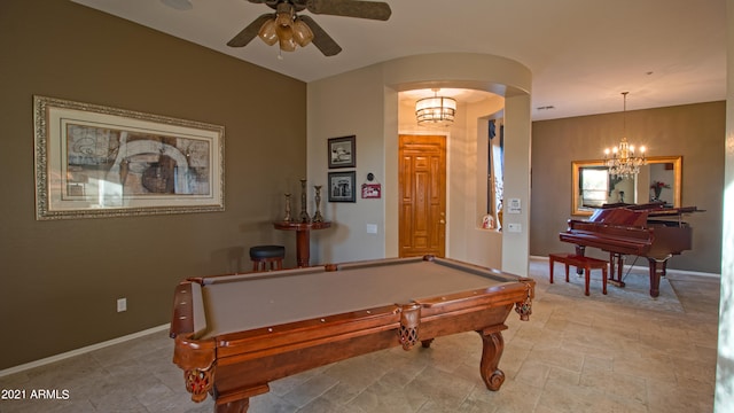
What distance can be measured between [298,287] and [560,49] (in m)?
3.82

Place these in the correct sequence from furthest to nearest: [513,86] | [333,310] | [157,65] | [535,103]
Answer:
[535,103], [513,86], [157,65], [333,310]

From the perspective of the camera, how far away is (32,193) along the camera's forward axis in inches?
106

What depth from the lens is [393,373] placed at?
2.62 meters

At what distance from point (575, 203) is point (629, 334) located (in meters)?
4.04

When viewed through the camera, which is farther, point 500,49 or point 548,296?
point 548,296

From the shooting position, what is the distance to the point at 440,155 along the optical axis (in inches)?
237

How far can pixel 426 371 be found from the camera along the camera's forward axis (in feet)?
8.71

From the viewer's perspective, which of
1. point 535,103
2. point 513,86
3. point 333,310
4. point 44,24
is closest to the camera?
point 333,310

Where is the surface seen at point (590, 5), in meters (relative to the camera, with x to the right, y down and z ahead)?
(1.91, -1.73, 2.90)

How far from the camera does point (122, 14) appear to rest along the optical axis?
3.07 m

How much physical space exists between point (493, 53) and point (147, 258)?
4323 mm

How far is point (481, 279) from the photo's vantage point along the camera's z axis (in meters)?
2.40

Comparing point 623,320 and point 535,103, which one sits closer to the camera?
point 623,320

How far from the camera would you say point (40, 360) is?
2.74 meters

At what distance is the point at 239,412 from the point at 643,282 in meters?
6.21

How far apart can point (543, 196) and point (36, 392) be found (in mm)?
7930

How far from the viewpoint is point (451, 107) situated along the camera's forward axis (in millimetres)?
4793

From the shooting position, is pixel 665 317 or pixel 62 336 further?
pixel 665 317

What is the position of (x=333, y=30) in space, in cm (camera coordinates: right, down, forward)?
(-33, -174, 334)

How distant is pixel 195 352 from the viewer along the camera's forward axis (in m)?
1.27

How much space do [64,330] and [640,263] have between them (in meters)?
8.53

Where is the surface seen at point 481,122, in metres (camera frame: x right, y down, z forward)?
(1.97, -1.46, 5.85)
